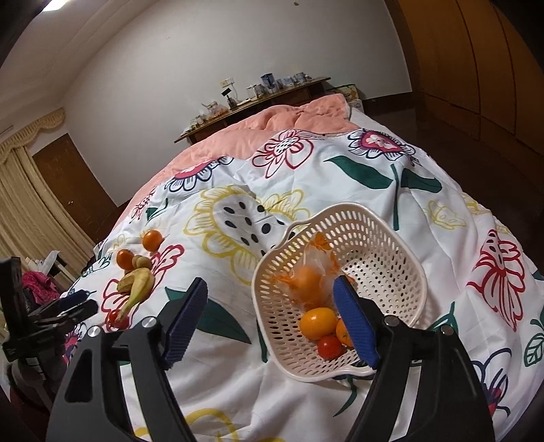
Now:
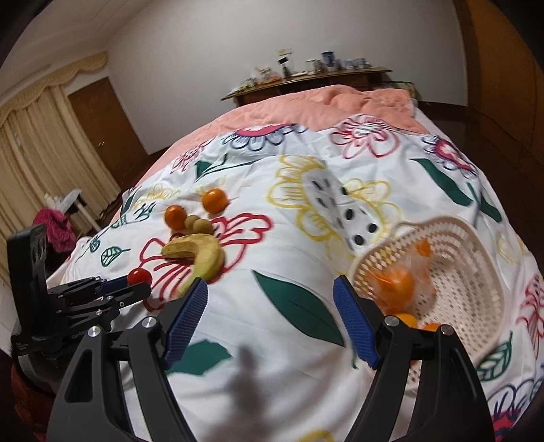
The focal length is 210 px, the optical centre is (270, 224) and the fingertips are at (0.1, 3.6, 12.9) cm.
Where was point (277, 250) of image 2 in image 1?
[183, 270]
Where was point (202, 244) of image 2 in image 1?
[136, 275]
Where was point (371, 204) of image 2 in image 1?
[287, 214]
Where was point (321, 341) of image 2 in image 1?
[216, 336]
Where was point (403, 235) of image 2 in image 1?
[298, 235]
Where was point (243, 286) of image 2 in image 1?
[158, 300]
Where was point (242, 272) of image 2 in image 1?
[159, 290]
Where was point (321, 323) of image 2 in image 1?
[219, 322]
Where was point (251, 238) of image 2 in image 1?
[169, 264]
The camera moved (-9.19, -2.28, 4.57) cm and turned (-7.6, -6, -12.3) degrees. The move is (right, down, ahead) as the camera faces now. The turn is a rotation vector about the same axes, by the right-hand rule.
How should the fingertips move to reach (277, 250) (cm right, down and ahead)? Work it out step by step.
Match in image 1: (183, 270)
Lens distortion: too large to triangulate
Depth ≈ 20.2 cm
Right of the camera = (x − centre x) × depth ÷ focal length = (277 − 270) × 20.2 ÷ 210 = 0.7 cm
Down from the camera = (y − centre y) × depth ÷ focal length = (250 − 224) × 20.2 ÷ 210 = 2.5 cm
From the fingertips = (right, down, depth) − fingertips = (0.7, 2.5, 20.2) − (0.1, 3.6, 12.9) = (0.6, -1.1, 7.3) cm
Is that point where the fingertips would close? no
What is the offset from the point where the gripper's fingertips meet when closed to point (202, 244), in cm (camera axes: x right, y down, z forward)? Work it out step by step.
Match in image 1: (136, 275)
Lens distortion: too large to triangulate
Depth ≈ 22.3 cm
Right of the camera ≈ -7.6 cm
Down from the camera ≈ 2.3 cm
From the fingertips = (right, down, depth) − fingertips = (-7.6, 2.3, 22.3) − (0.1, 3.6, 12.9) = (-7.7, -1.3, 9.4) cm
Is that point where the fingertips would close? no
